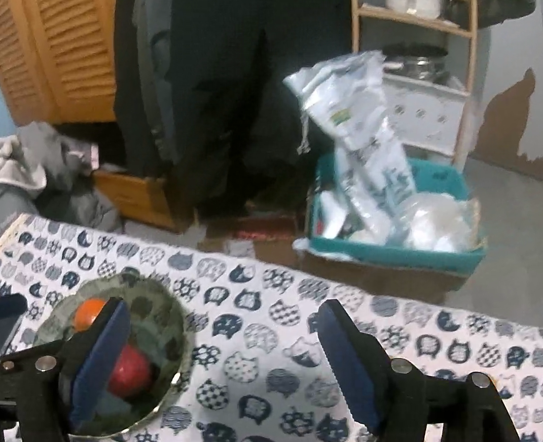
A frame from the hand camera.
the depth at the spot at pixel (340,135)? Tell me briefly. The spot at pixel (340,135) lies at roughly 19.7 in from the camera.
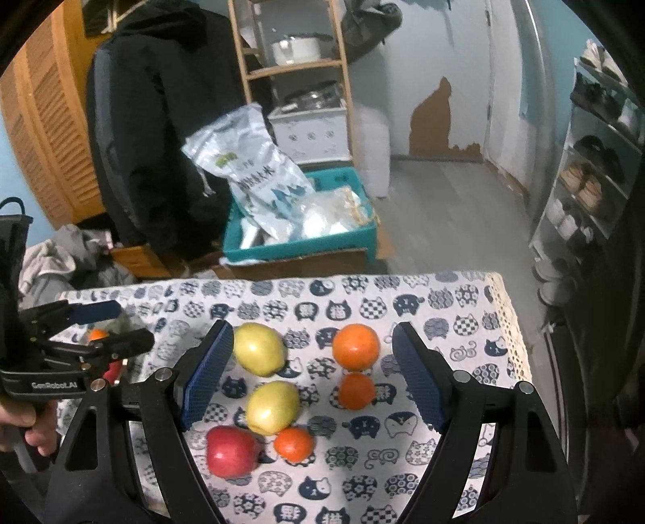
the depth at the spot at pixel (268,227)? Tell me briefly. The spot at pixel (268,227) lies at roughly 23.1 in from the camera.
